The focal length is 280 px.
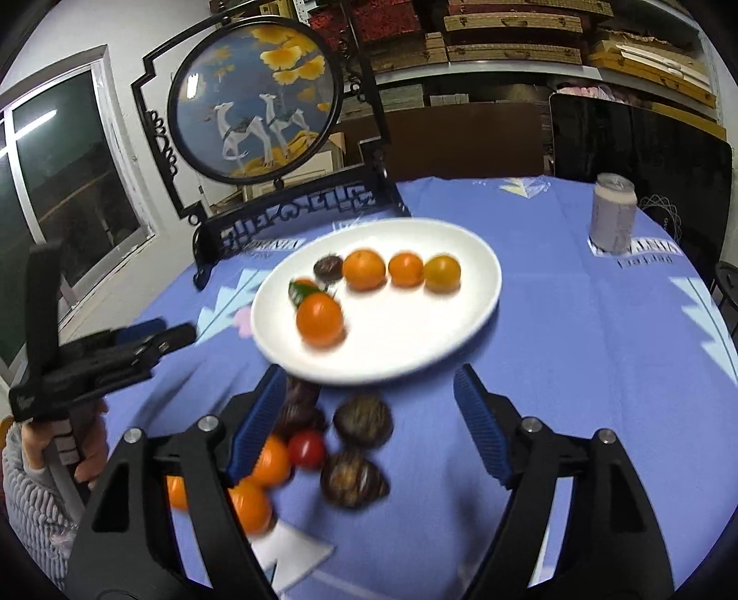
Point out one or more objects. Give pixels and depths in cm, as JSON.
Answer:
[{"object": "plate", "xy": [466, 333], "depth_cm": 19.2}]

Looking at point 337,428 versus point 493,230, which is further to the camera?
point 493,230

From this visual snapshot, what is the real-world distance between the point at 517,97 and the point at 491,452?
1188 millimetres

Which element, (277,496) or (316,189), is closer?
(277,496)

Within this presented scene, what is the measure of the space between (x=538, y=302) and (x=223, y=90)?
0.53 metres

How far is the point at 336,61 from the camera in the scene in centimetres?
33.3

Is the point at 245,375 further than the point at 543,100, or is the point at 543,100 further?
the point at 543,100

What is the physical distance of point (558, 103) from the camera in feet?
2.04

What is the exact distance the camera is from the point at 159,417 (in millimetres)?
226

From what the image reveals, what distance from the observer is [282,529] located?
0.13 m

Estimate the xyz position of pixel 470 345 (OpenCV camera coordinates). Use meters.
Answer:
(0.086, 0.045, 0.227)

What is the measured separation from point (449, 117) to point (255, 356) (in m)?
1.05

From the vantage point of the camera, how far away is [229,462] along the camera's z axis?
5.9 cm

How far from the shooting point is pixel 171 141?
0.36m

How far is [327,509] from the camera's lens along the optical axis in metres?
0.14

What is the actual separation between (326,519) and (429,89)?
126.0 cm

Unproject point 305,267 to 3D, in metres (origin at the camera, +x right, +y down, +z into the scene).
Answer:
(-0.082, -0.033, 0.355)

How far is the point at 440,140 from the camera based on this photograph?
0.96 metres
